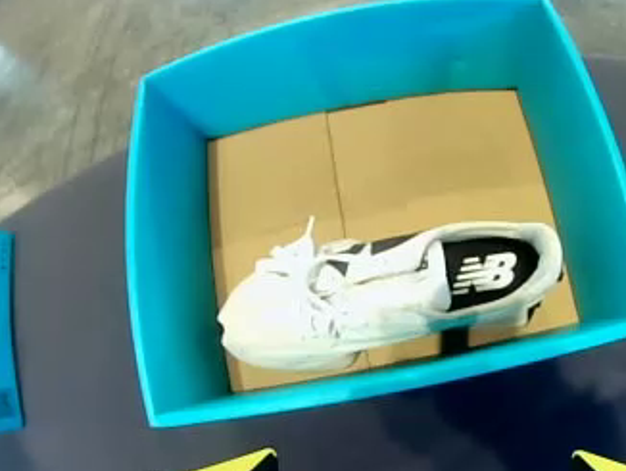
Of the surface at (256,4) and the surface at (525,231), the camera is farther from the surface at (256,4).
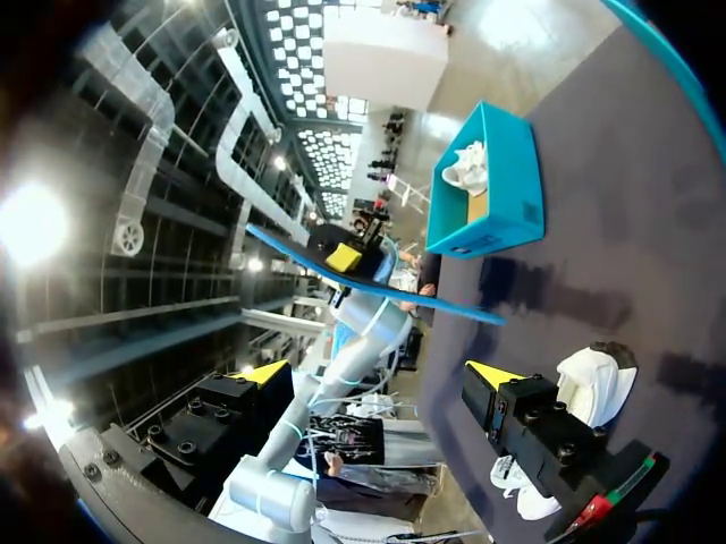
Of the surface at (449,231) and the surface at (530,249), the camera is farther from the surface at (449,231).
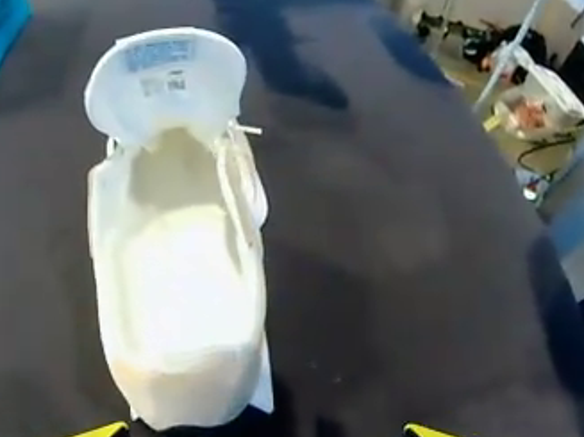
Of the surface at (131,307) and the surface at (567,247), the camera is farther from the surface at (567,247).
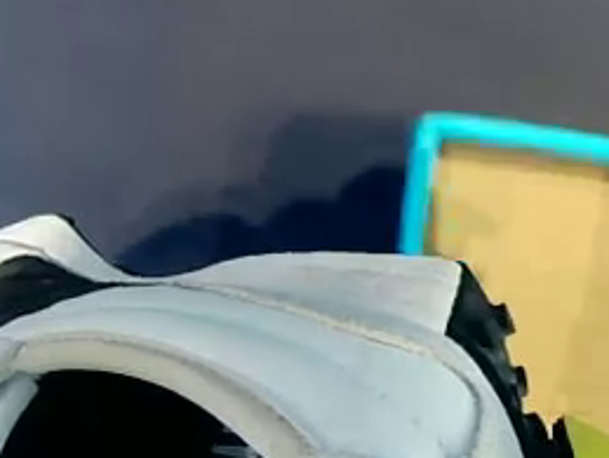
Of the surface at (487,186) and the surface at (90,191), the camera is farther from the surface at (90,191).
